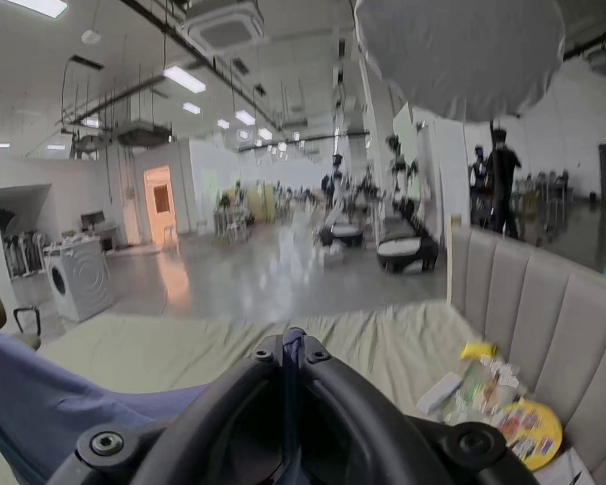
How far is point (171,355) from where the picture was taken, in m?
0.88 m

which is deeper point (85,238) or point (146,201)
point (146,201)

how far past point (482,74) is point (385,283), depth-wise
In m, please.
1.92 m

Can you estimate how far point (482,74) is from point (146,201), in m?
8.27 m

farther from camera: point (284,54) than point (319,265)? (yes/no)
yes

